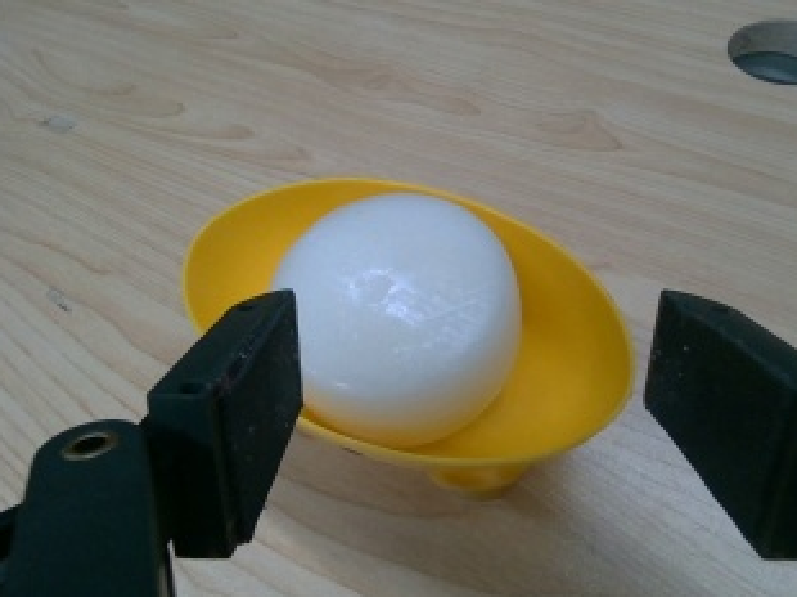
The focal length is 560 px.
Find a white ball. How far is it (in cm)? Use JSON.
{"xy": [397, 274], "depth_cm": 13.8}
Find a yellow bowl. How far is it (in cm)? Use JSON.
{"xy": [564, 394], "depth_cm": 14.4}
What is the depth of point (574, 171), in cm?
23.7
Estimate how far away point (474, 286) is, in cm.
13.6
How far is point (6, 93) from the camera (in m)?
0.32
